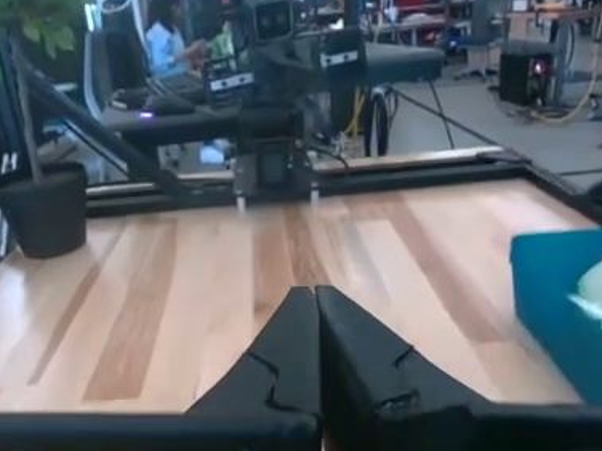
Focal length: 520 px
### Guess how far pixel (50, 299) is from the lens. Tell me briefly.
Around 53.1 cm.

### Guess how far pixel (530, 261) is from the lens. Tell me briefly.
Around 45.4 cm.

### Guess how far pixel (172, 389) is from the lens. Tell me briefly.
Around 39.4 cm.

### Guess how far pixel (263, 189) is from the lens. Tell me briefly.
Around 74.9 cm.

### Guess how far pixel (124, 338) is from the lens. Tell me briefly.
Around 46.0 cm.

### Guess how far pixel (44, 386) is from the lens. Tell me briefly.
Around 40.3 cm.

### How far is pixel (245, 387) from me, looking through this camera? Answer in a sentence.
I'd estimate 6.4 cm.

